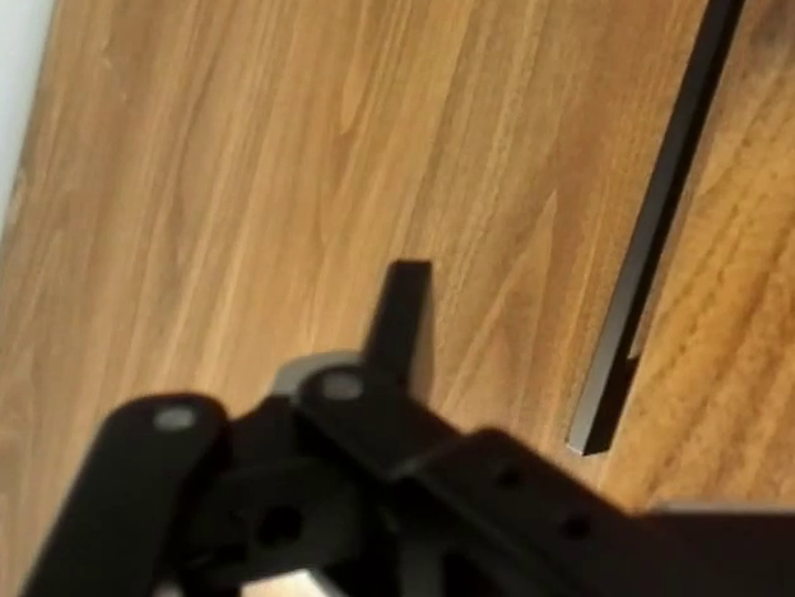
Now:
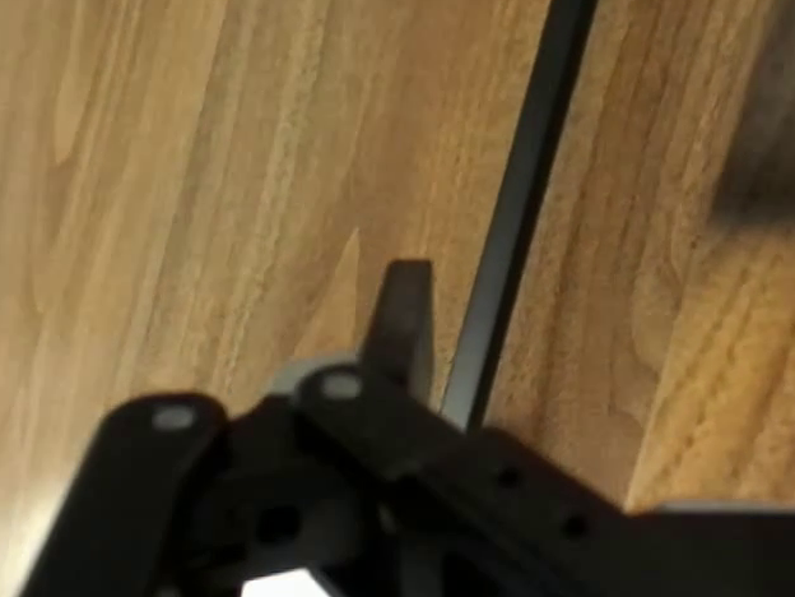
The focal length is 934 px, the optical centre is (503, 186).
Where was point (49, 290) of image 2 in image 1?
[331, 227]
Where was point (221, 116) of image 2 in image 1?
[460, 103]
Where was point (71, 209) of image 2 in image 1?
[350, 168]
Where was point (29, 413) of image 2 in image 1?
[313, 317]
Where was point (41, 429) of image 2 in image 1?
[321, 328]
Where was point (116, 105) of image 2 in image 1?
[385, 92]
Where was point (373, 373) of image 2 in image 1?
on the gripper
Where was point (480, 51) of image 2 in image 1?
[653, 59]
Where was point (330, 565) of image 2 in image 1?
on the gripper
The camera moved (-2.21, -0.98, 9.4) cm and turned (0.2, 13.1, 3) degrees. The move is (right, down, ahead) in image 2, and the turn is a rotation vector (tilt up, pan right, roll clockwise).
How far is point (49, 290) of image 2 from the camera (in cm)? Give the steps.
Same point in image 1: (331, 227)
Lens distortion: small
Corrected for the turn = (331, 227) rotated by (-0.2, -13.1, -3) degrees = (99, 249)
Disparity in x = 99 - 49 = 50 px
Pixels from centre = 99 - 503 = -404 px
Depth = (focal length · move right - pixels from centre · move ahead) / disparity = (934 · (-2.21) - (-404) · 9.4) / 50 = (-2064.14 - (-3797.6)) / 50 = 1733.46 / 50 = 34.7 cm
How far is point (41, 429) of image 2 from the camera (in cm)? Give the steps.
Same point in image 1: (321, 328)
Lens distortion: small
Corrected for the turn = (321, 328) rotated by (-0.2, -13.1, -3) degrees = (93, 358)
Disparity in y = 358 - 429 = -71 px
Pixels from centre = 358 - 186 = 172 px
Depth = (focal length · move down - pixels from centre · move ahead) / disparity = (934 · (-0.98) - 172 · 9.4) / (-71) = (-915.32 - 1616.8) / (-71) = -2532.12 / (-71) = 35.7 cm
